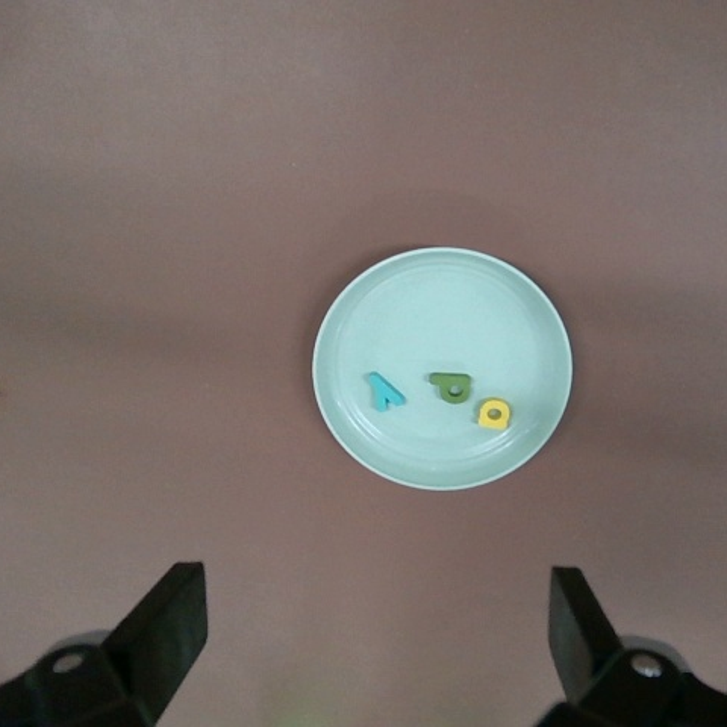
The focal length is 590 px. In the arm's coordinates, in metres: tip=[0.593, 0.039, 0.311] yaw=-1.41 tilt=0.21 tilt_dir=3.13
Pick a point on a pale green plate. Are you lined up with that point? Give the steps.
Pale green plate: at (433, 309)
Going straight down, the gripper lands at: (417, 317)
Error right in the picture ≈ 0.013 m
Error up in the picture ≈ 0.006 m
Picture right, in the arm's axes = (cos(yaw), sin(yaw)) = (cos(-1.41), sin(-1.41)) = (0.160, -0.987)
Picture up, in the arm's axes = (-sin(yaw), cos(yaw)) = (0.987, 0.160)
Move = error right * picture right + error up * picture up = 0.013 * (0.160, -0.987) + 0.006 * (0.987, 0.160) = (0.008, -0.012) m
Target = tip + move = (0.593, 0.039) + (0.008, -0.012) = (0.601, 0.027) m
Distance to move = sqrt(0.008^2 + (-0.012)^2) = 0.014 m
Lined up (within 0.02 m)? 0.014 < 0.02, so yes
